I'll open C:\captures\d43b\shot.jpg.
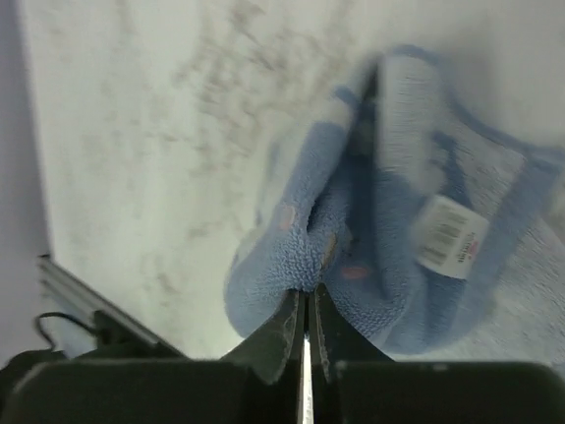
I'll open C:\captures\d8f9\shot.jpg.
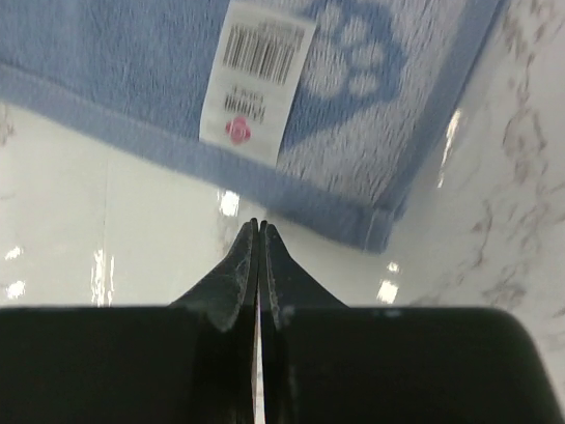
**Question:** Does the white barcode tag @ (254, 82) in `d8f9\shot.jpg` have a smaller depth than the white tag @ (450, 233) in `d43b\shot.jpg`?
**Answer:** Yep

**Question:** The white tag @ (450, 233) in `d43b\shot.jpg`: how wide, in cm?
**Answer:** 3.6 centimeters

